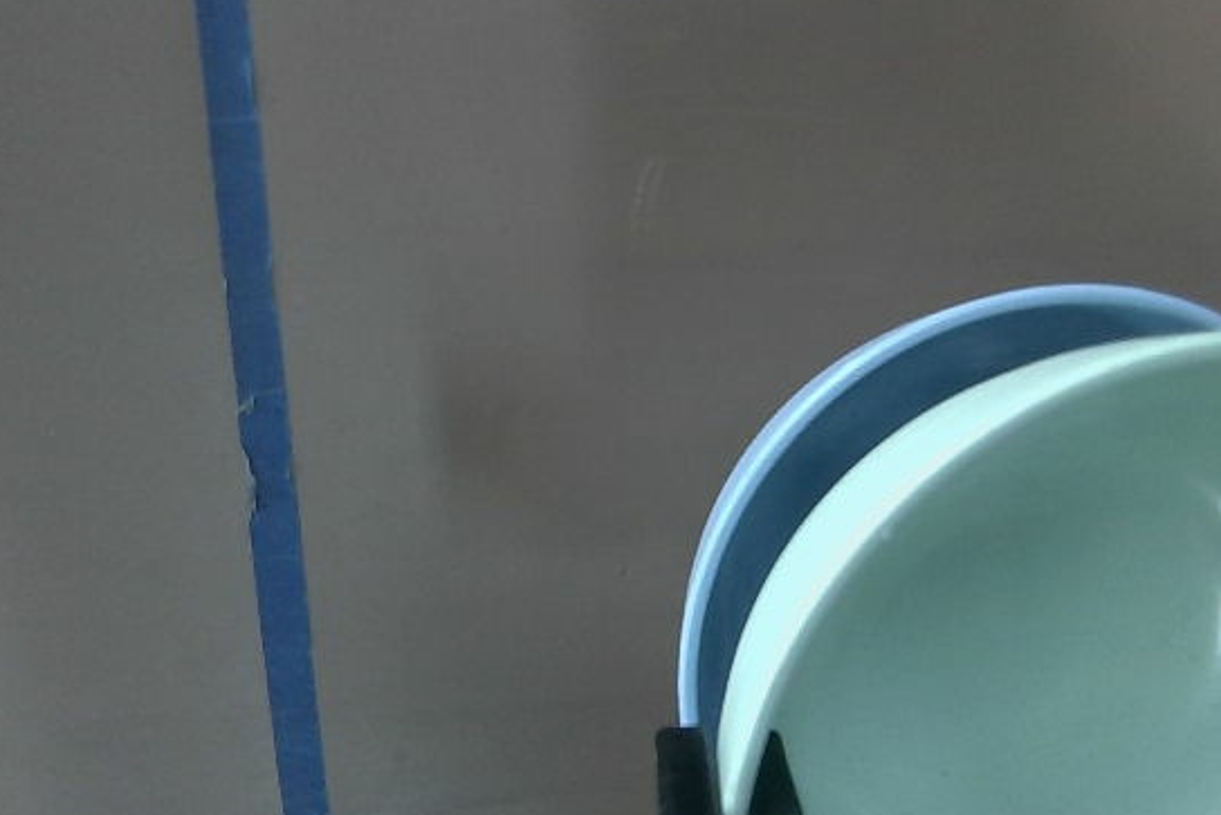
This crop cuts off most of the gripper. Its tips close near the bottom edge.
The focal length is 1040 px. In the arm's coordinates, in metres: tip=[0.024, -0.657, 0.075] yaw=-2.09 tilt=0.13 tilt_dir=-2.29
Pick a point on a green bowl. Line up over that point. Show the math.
Green bowl: pixel (1047, 643)
Spot straight below the gripper: (650, 628)
Gap right in the picture ≈ 0.064 m
Gap up in the picture ≈ 0.013 m
Picture right, in the arm's axes = (cos(yaw), sin(yaw)) = (cos(-2.09), sin(-2.09)) = (-0.496, -0.868)
Picture up, in the arm's axes = (-sin(yaw), cos(yaw)) = (0.868, -0.496)
Move = gap right × picture right + gap up × picture up = 0.064 × (-0.496, -0.868) + 0.013 × (0.868, -0.496) = (-0.020, -0.062) m
Target = tip + move = (0.024, -0.657) + (-0.020, -0.062) = (0.004, -0.719) m
Length of the move = √((-0.020)² + (-0.062)²) = 0.065 m
Lined up before the move (within 0.02 m)? 0.065 ≥ 0.02, so no
